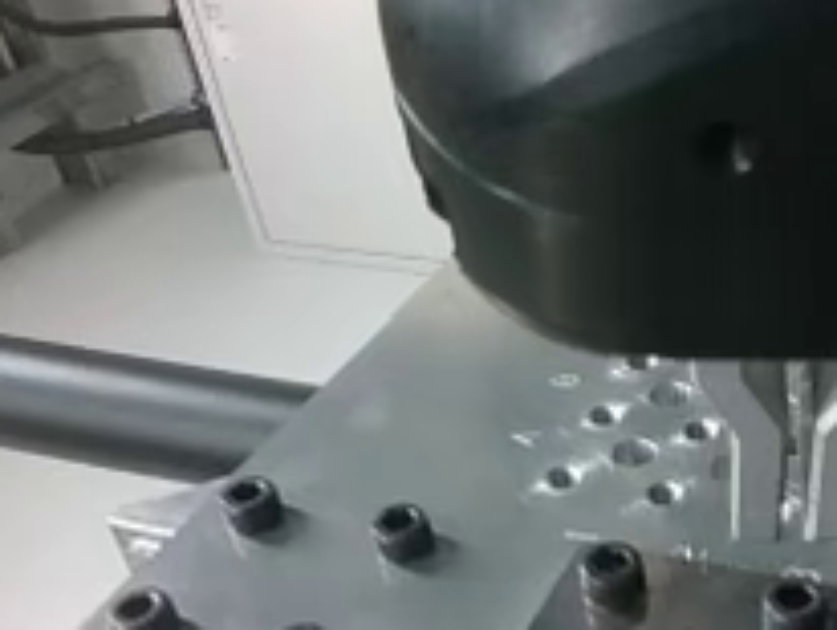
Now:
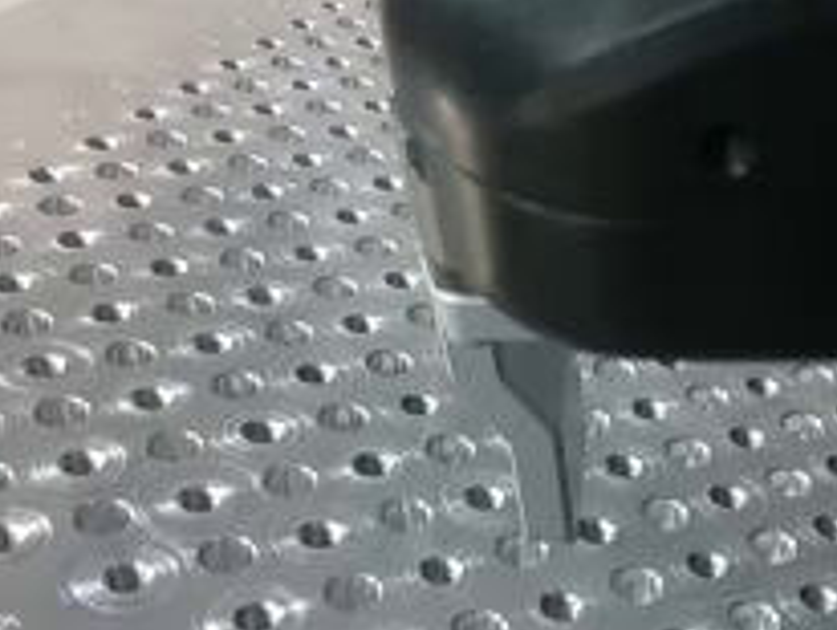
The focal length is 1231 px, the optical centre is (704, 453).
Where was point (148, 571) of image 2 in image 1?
out of view
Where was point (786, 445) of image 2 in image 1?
out of view
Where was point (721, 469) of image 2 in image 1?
out of view
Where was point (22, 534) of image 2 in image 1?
out of view
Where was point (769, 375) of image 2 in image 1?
out of view
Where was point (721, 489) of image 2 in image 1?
out of view
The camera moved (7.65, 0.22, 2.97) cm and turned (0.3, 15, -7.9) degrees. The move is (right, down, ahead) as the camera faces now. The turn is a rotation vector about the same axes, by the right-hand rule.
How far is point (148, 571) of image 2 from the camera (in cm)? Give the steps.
Match in image 1: out of view, so can't triangulate
Estimated depth ≈ 18.4 cm
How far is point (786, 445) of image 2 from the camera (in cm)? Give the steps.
Match in image 1: out of view, so can't triangulate
Estimated depth ≈ 24.4 cm
